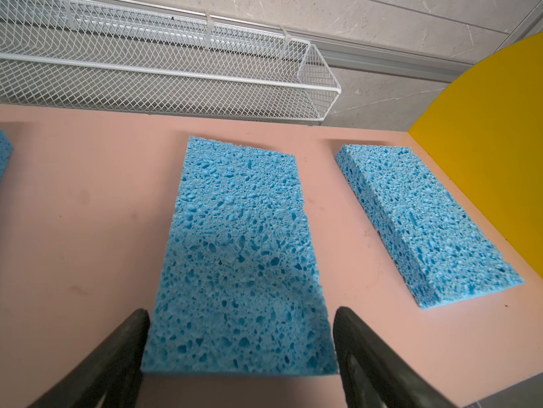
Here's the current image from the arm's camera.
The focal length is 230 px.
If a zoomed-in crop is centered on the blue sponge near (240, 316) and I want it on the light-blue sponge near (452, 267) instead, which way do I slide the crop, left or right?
right
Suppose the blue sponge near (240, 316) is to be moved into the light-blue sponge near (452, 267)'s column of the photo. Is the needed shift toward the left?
no
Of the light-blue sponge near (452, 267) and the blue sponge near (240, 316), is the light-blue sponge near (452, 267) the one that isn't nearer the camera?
yes
